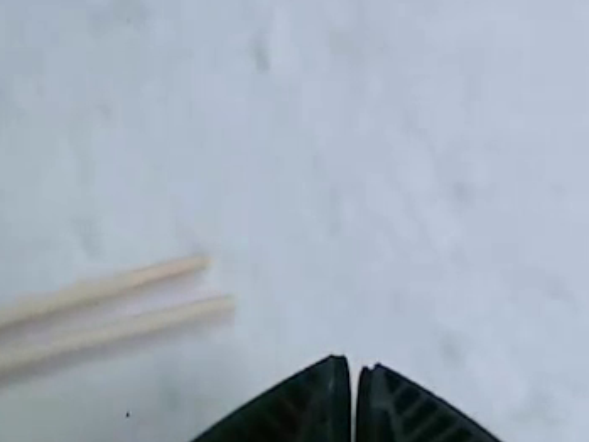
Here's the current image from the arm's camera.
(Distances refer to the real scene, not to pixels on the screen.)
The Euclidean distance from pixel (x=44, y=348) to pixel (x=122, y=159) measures 5.4 centimetres.
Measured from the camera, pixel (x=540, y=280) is 19.0 centimetres away.
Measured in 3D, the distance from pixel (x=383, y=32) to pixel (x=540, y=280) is 8.0 centimetres.
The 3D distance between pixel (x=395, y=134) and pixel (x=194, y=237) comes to 6.0 centimetres.
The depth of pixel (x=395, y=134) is 20.6 centimetres.
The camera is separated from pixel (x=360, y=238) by 20.0 centimetres.
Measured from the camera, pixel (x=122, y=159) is 21.6 centimetres away.
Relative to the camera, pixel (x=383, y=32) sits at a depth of 21.4 centimetres.
